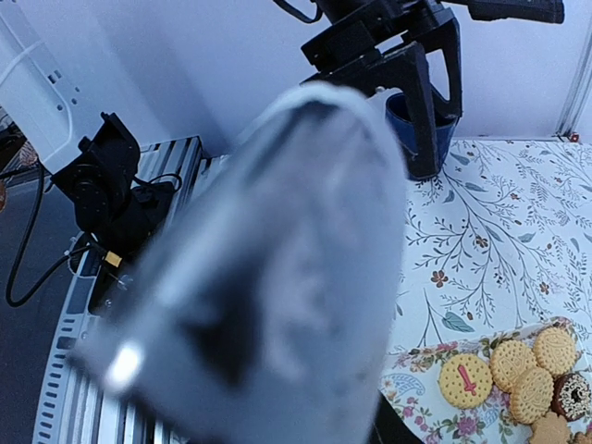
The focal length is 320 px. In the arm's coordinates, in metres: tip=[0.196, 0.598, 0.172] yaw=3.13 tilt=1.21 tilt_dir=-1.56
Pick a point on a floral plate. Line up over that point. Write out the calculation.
Floral plate: pixel (410, 388)
Going straight down, the gripper lands at: (316, 428)
Offset right in the picture ≈ 0.077 m
Offset up in the picture ≈ 0.026 m
Picture right, in the arm's axes = (cos(yaw), sin(yaw)) = (cos(3.13), sin(3.13)) = (-1.000, 0.012)
Picture up, in the arm's axes = (-sin(yaw), cos(yaw)) = (-0.012, -1.000)
Move = offset right · picture right + offset up · picture up = 0.077 · (-1.000, 0.012) + 0.026 · (-0.012, -1.000) = (-0.077, -0.025) m
New position = tip + move = (0.196, 0.598) + (-0.077, -0.025) = (0.119, 0.573) m
Distance to move = √((-0.077)² + (-0.025)²) = 0.081 m
Already lined up (within 0.02 m)? 0.081 ≥ 0.02, so no
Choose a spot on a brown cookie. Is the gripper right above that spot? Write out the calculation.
Brown cookie: pixel (531, 397)
Going straight down, the gripper lands at: (316, 428)
Offset right in the picture ≈ 0.174 m
Offset up in the picture ≈ -0.010 m (as if seen from straight overhead; perspective puts the point's pixel above the landing spot)
Picture right, in the arm's axes = (cos(yaw), sin(yaw)) = (cos(3.13), sin(3.13)) = (-1.000, 0.012)
Picture up, in the arm's axes = (-sin(yaw), cos(yaw)) = (-0.012, -1.000)
Move = offset right · picture right + offset up · picture up = 0.174 · (-1.000, 0.012) + (-0.010) · (-0.012, -1.000) = (-0.174, 0.012) m
New position = tip + move = (0.196, 0.598) + (-0.174, 0.012) = (0.022, 0.610) m
Distance to move = √((-0.174)² + 0.012²) = 0.174 m
Lined up (within 0.02 m)? 0.174 ≥ 0.02, so no
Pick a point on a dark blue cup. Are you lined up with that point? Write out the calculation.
Dark blue cup: pixel (447, 129)
Going straight down, the gripper lands at: (316, 428)
Offset right in the picture ≈ 0.165 m
Offset up in the picture ≈ 0.264 m
Picture right, in the arm's axes = (cos(yaw), sin(yaw)) = (cos(3.13), sin(3.13)) = (-1.000, 0.012)
Picture up, in the arm's axes = (-sin(yaw), cos(yaw)) = (-0.012, -1.000)
Move = offset right · picture right + offset up · picture up = 0.165 · (-1.000, 0.012) + 0.264 · (-0.012, -1.000) = (-0.168, -0.262) m
New position = tip + move = (0.196, 0.598) + (-0.168, -0.262) = (0.028, 0.336) m
Distance to move = √((-0.168)² + (-0.262)²) = 0.311 m
Lined up (within 0.02 m)? 0.311 ≥ 0.02, so no
